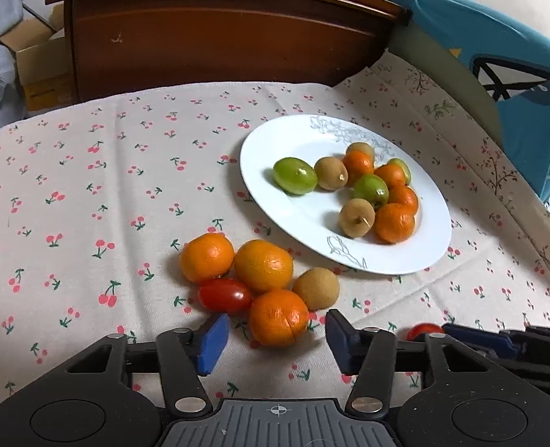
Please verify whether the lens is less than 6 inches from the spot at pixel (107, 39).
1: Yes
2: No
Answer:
2: No
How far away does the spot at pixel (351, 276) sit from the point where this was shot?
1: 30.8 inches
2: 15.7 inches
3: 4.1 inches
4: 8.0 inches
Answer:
4: 8.0 inches
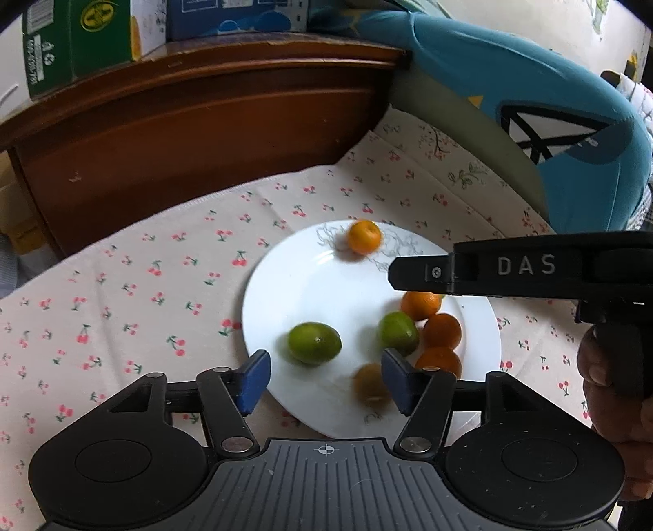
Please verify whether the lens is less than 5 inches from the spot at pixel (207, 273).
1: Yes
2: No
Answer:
2: No
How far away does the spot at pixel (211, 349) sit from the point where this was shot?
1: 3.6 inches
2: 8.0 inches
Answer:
2: 8.0 inches
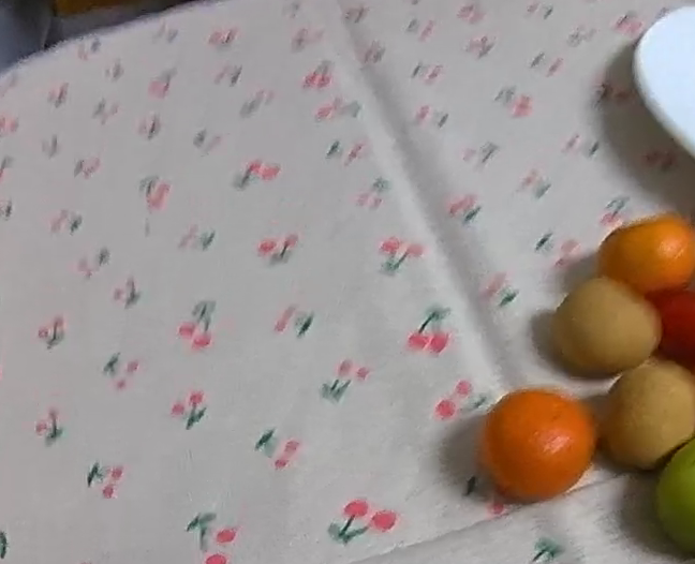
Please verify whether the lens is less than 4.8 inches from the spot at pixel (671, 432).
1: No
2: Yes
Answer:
1: No
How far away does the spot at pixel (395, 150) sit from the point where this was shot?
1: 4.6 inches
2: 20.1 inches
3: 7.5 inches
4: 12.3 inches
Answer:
4: 12.3 inches
